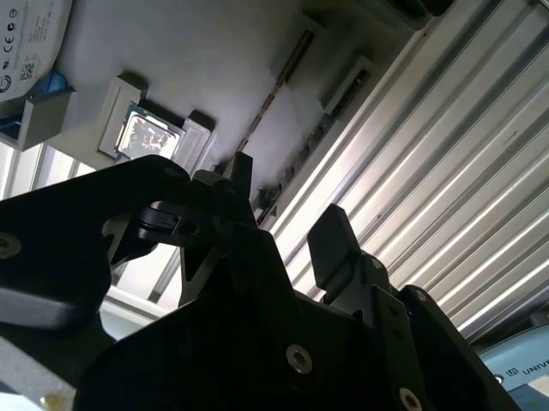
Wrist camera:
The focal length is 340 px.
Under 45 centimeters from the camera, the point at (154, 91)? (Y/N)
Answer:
Y
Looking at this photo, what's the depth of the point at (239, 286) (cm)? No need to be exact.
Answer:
8 centimeters
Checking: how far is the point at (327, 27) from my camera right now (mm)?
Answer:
190 millimeters
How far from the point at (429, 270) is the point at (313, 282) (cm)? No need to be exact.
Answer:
10 centimeters
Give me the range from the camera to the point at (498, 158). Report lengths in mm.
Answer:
231 millimeters
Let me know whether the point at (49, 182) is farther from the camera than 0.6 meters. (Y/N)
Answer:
N
